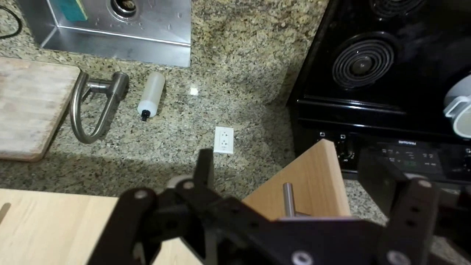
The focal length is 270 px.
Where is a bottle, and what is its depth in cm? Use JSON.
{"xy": [151, 92], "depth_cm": 96.5}
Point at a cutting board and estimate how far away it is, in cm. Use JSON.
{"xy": [33, 110], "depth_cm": 89.6}
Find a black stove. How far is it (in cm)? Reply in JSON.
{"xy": [368, 92], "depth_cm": 96.1}
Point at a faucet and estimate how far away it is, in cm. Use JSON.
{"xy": [117, 87], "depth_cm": 100.6}
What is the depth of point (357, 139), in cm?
96.7
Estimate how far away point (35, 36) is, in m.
0.946
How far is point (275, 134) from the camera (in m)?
1.064
